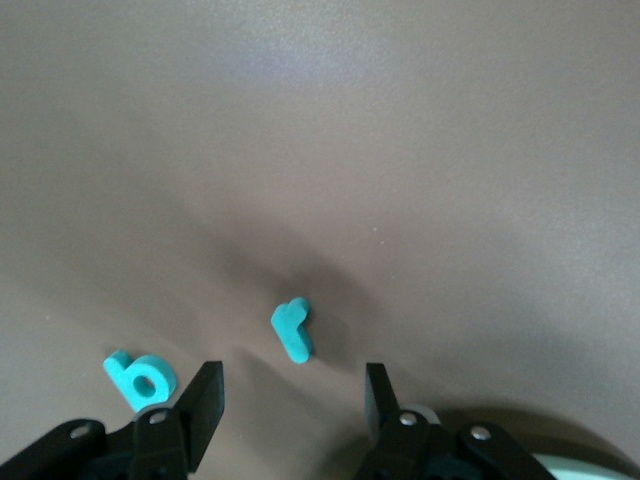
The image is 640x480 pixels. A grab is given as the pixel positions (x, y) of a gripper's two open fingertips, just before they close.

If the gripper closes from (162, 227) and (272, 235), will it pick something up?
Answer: No

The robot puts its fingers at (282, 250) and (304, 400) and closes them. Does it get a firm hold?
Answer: Yes

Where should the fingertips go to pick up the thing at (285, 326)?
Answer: [[292, 259], [299, 392]]

